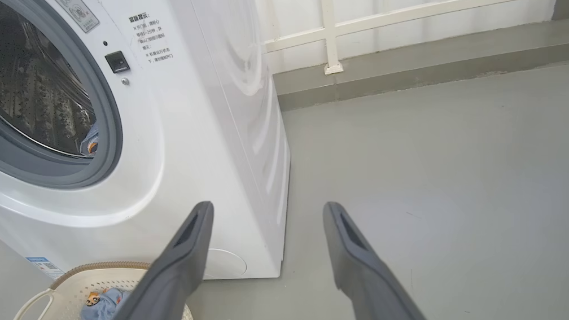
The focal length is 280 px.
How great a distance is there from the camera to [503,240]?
1.623ft

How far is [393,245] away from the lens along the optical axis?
53.1 cm

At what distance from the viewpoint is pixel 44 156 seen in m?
0.432

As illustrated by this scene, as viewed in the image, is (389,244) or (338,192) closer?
(389,244)

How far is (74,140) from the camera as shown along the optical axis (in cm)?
49.7

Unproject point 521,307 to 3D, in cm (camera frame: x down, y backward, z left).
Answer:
(21.0, -40.6, -33.7)

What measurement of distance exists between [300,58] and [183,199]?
841 mm

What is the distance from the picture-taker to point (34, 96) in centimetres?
49.2

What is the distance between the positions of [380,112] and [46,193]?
0.883 meters

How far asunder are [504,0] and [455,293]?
0.933 meters

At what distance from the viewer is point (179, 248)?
0.076 metres

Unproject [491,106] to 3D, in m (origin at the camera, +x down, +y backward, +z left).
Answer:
(-0.149, -0.817, -0.576)

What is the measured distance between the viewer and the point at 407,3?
37.46 inches

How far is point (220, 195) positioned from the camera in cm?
37.1

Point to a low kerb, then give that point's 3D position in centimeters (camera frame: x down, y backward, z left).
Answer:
[436,50], at (-38.4, -102.2, -53.3)

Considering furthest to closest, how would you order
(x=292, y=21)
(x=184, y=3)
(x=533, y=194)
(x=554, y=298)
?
(x=292, y=21) → (x=533, y=194) → (x=554, y=298) → (x=184, y=3)

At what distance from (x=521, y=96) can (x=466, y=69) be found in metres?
0.188

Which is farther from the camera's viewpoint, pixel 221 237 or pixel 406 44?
pixel 406 44
